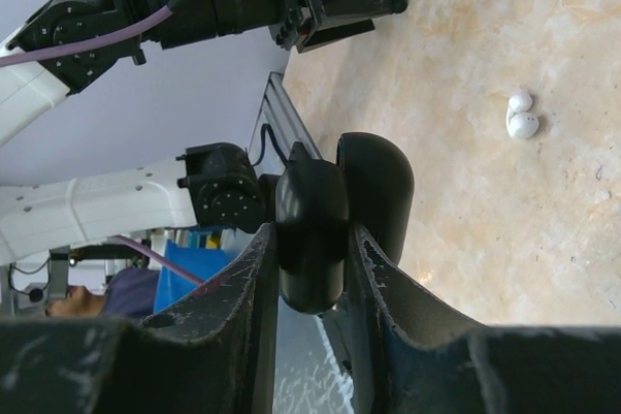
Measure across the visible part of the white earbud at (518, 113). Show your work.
Real size ~ 2.8 cm
Edge pixels: (513, 95), (527, 138)
Size in pixels = sqrt((527 - 513)**2 + (138 - 95)**2) = 45 px
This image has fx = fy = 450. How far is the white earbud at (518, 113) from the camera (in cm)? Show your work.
Depth = focal length * real size / size in pixels = 450 * 2.8 / 45 = 28.0 cm
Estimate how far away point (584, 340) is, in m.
0.033
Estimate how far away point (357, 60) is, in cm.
48.2
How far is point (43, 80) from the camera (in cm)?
34.7
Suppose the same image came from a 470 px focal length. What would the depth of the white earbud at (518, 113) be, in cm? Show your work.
Depth = focal length * real size / size in pixels = 470 * 2.8 / 45 = 29.2 cm
